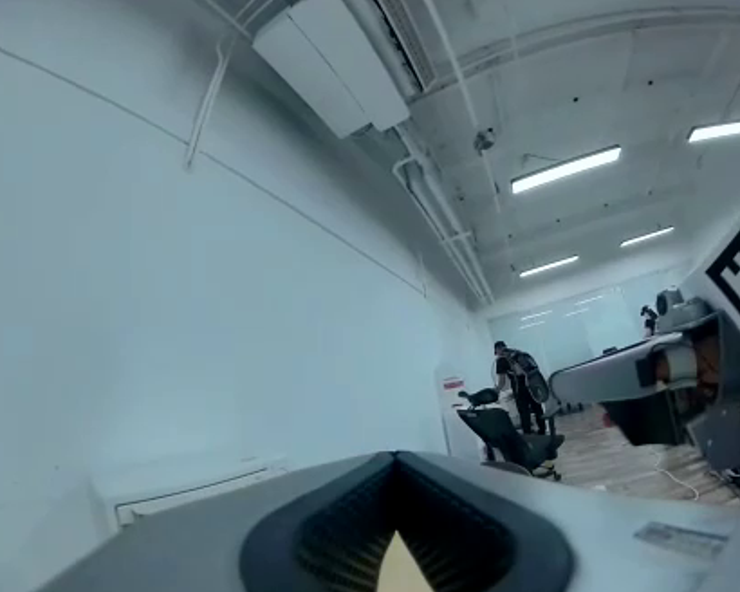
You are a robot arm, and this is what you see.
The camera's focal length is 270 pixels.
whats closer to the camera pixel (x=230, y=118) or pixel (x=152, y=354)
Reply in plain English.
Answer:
Pixel (x=152, y=354) is nearer the lens.
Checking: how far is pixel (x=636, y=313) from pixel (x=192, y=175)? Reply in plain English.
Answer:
The distance is about 6.45 meters.
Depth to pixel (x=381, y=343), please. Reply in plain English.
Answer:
Estimated at 1.93 meters.
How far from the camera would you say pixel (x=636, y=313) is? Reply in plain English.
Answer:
Estimated at 3.85 meters.
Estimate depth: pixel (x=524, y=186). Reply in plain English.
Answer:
It's roughly 2.52 meters from the lens.
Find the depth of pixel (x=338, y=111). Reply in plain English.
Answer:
Looks like 1.67 meters.
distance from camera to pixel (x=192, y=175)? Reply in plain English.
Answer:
Roughly 0.95 meters.
